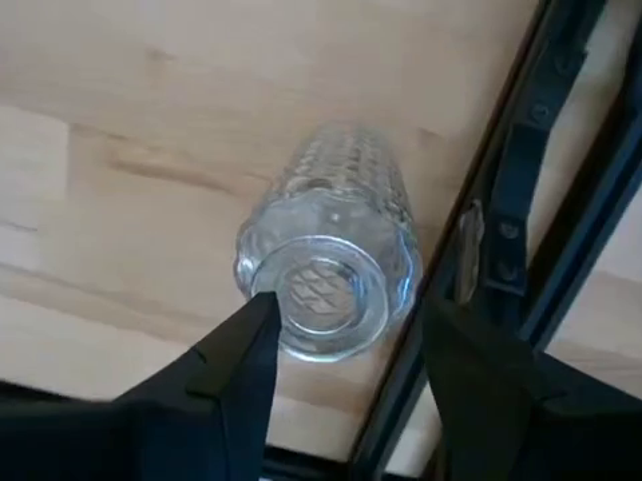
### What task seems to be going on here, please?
Reaching to grasp a glass item

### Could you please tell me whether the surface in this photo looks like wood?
Yes, the surface has a light wood-grain look.

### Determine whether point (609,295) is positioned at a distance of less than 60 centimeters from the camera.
Yes

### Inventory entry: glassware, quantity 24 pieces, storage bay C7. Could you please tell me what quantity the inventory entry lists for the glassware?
24 pieces

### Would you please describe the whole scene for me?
A clear, textured glass vessel is on a light wood-grain surface, with its round end facing the camera. Two dark gripper fingers reach in from the bottom of the view. Black metal rails run diagonally along the right side.

